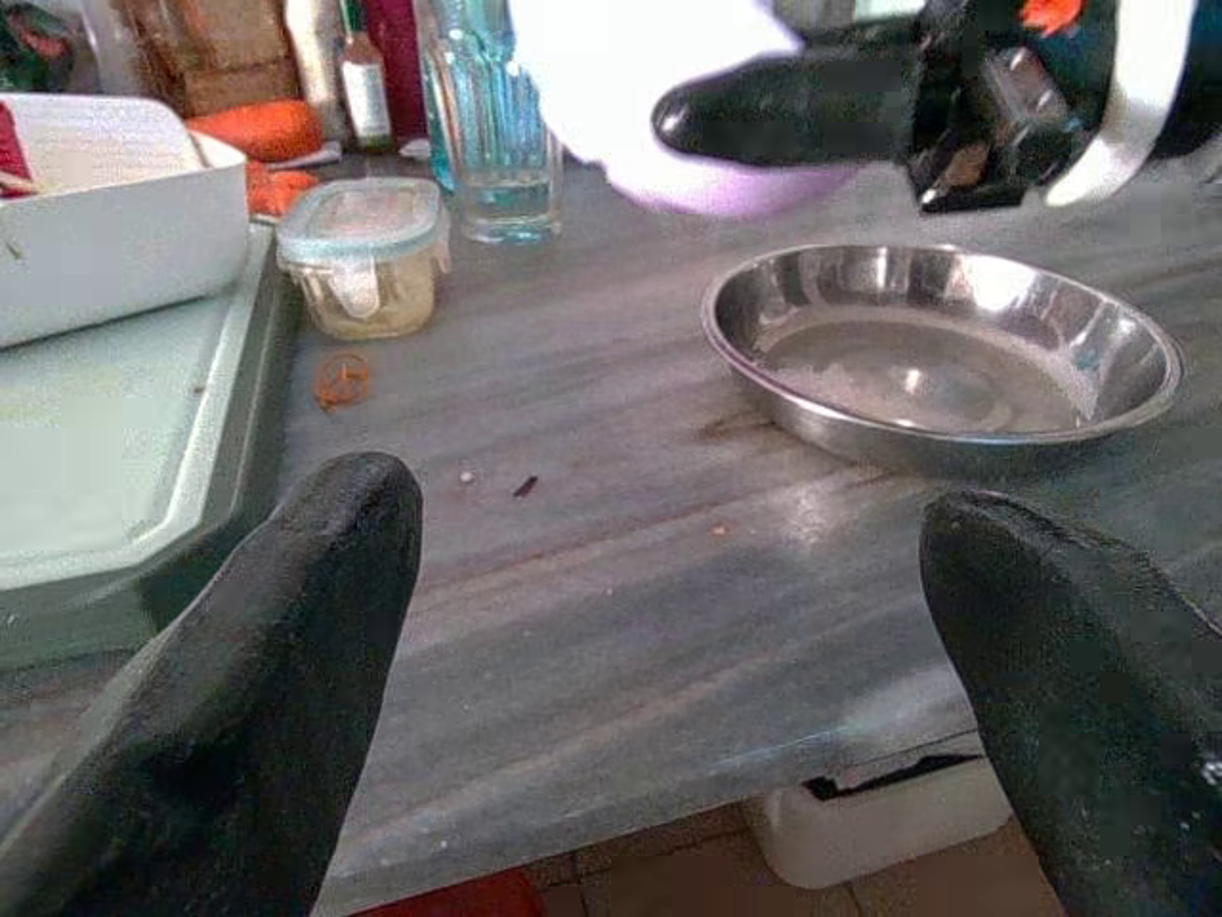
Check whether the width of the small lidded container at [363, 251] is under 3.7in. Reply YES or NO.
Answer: YES.
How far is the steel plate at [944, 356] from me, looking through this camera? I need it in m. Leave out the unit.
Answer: 0.294
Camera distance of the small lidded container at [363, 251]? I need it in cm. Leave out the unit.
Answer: 29.9
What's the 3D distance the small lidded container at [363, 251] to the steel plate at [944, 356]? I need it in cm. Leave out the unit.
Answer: 22.7
